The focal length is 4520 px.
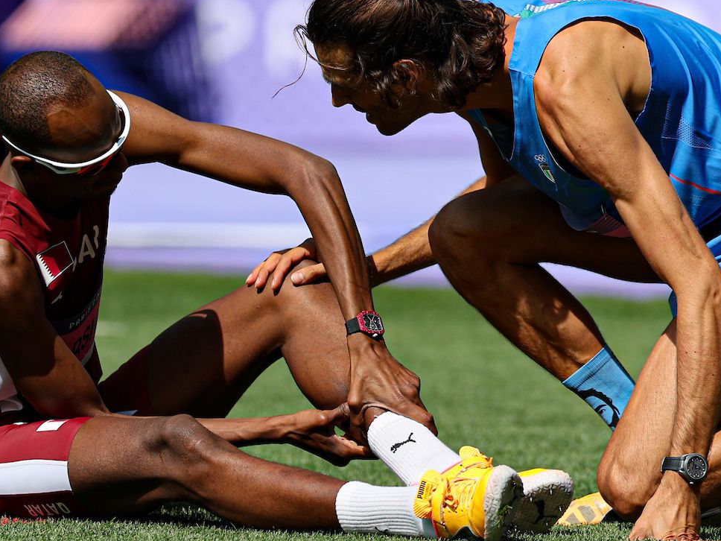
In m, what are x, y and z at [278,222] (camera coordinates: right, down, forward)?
(-0.51, -0.30, 28.22)

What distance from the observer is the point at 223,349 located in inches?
335

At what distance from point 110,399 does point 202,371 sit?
0.18 m

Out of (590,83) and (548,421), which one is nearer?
(590,83)

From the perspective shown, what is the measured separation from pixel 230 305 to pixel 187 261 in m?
14.2

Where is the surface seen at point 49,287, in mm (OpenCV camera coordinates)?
(-535, 29, 7790)

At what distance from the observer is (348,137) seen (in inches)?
1767

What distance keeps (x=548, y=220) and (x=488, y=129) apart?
1.07 feet

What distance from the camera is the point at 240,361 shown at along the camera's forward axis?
850 cm

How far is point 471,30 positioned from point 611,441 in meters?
0.91

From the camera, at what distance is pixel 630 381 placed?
27.8 ft

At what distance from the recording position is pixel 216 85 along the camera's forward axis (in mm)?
42199

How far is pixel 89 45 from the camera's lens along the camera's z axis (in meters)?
41.5

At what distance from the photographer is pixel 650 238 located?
7270 mm

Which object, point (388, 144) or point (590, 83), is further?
point (388, 144)

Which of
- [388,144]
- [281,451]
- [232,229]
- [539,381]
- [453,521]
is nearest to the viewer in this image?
[453,521]

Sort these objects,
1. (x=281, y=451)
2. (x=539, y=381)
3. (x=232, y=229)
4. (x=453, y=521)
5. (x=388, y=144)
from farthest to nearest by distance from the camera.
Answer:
(x=388, y=144), (x=232, y=229), (x=539, y=381), (x=281, y=451), (x=453, y=521)

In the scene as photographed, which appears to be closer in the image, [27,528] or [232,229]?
[27,528]

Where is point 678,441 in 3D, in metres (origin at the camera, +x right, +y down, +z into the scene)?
(0.52, 0.28, 7.47)

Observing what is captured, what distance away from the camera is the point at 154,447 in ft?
25.0

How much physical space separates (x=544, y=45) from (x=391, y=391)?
25.8 inches

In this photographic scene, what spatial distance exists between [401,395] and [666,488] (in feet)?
1.64

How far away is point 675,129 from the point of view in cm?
783
